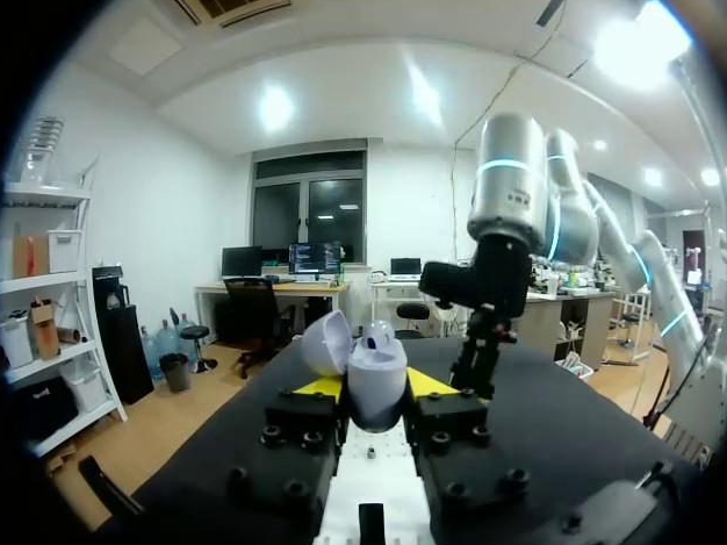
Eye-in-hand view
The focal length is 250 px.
Query: How much farther off is point column 459, row 166 than point column 490, row 278?
Result: 2.46 meters
Query: How much farther off is point column 223, row 284 than point column 437, row 77?
Result: 0.95 meters
Query: How much farther off is point column 218, row 203 than point column 264, row 401?
Result: 2.26 meters
Query: depth of point column 317, row 219
Result: 3.03 meters
Query: Please determine how far apart point column 317, row 219 and point column 218, row 203 are.
Result: 1.32 meters
Query: From point column 223, row 284, how far is point column 437, row 77?
Result: 2.90 meters
